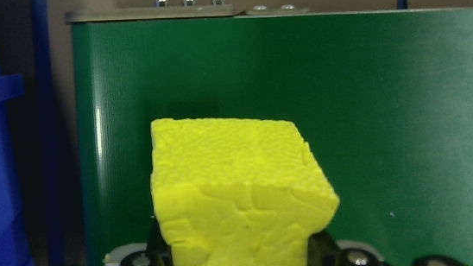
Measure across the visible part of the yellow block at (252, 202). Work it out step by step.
Real span ≈ 5.6 cm
Endpoints: (154, 202), (338, 202)
Apparent span = 338 − 154 = 184 px
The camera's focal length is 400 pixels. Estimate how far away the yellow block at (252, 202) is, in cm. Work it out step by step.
Depth = focal length × real span ÷ apparent span = 400 × 5.6 ÷ 184 = 12.2 cm
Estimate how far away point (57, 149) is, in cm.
25.7
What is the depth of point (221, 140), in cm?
14.4
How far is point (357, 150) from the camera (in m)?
0.203
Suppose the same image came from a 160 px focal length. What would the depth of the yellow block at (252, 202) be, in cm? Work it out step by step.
Depth = focal length × real span ÷ apparent span = 160 × 5.6 ÷ 184 = 4.9 cm
